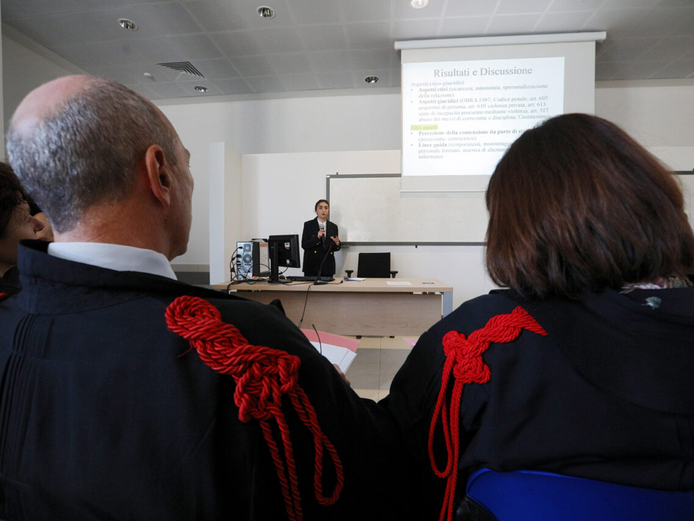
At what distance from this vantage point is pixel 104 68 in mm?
4436

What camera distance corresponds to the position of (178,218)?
0.58 m

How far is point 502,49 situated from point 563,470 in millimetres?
4422

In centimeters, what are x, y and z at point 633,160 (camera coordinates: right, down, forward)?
(46, -16, 57)

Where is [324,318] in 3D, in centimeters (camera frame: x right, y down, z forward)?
(-19, 49, 295)

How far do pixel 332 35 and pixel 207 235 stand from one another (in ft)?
10.8

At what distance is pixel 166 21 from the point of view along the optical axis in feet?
11.6

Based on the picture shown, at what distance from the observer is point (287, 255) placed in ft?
9.30

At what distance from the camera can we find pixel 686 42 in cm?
388

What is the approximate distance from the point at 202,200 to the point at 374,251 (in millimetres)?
2754

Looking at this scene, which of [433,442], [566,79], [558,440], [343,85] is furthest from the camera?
[343,85]

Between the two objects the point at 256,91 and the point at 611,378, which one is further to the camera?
the point at 256,91

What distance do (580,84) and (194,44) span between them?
14.0 feet

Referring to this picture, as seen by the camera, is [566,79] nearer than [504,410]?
No

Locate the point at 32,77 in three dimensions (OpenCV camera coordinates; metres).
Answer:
(-3.69, -2.14, 4.04)

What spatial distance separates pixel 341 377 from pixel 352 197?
4.38 metres

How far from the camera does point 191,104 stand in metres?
5.33

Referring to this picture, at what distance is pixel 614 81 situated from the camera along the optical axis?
4692 millimetres

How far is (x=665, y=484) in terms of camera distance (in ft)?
1.54

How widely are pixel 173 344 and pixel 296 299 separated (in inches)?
98.6

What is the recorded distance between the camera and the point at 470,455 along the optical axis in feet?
1.81

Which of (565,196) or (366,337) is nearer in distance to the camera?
(565,196)

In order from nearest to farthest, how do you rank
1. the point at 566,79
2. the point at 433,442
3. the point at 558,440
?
the point at 558,440, the point at 433,442, the point at 566,79
